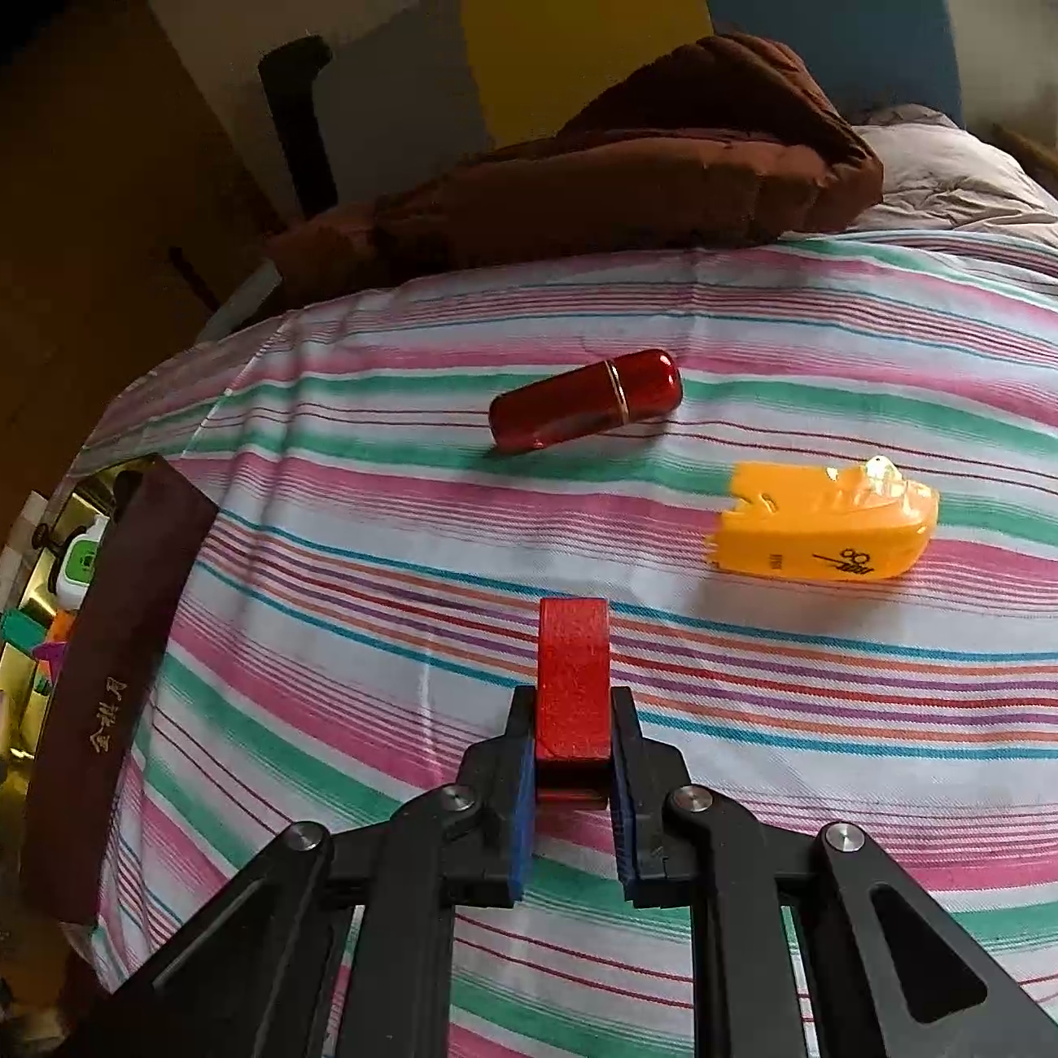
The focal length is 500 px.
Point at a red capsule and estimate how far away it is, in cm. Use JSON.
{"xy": [584, 399], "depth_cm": 17.4}
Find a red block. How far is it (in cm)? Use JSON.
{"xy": [572, 679], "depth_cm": 10.6}
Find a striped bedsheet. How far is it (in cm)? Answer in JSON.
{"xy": [816, 732], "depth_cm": 12.0}
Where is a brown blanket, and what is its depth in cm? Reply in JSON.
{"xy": [621, 163], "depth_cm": 20.8}
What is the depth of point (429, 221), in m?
0.281
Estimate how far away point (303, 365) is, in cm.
29.0
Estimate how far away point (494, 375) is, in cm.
22.4
